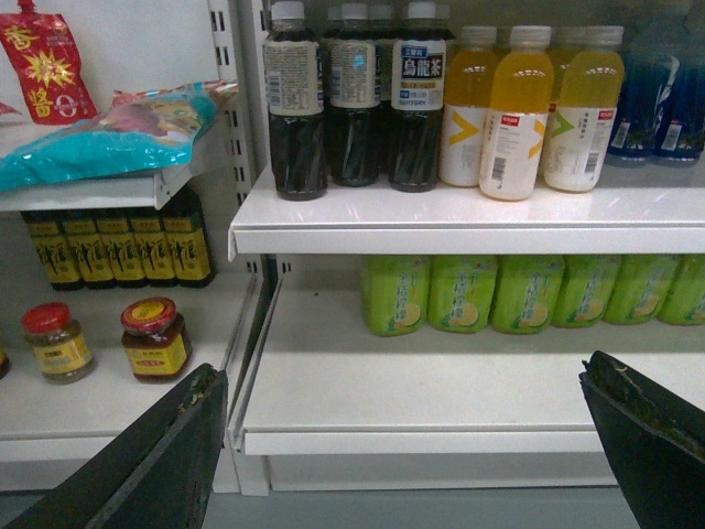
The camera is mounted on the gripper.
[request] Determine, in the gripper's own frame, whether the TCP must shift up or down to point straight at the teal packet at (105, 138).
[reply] down
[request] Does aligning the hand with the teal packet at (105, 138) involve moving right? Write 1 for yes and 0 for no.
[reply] 0
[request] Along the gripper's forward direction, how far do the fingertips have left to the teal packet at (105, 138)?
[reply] 0.361 m
